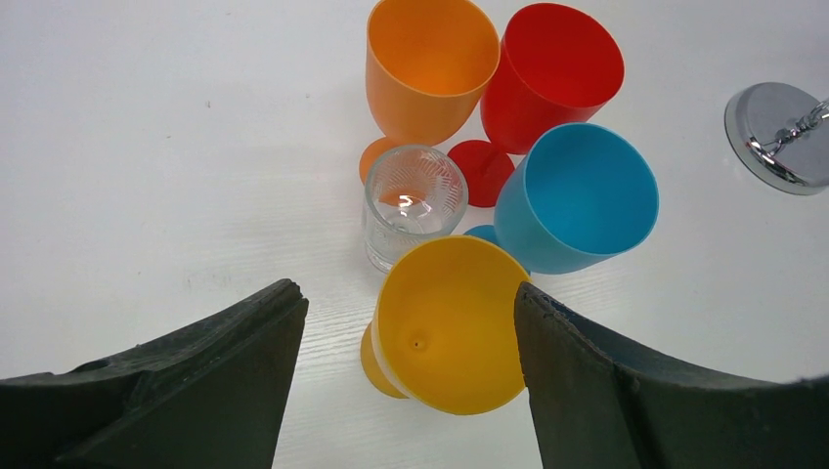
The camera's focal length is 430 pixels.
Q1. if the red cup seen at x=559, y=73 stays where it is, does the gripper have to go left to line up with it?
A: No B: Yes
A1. A

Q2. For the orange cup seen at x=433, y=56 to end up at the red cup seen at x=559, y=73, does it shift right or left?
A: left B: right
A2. B

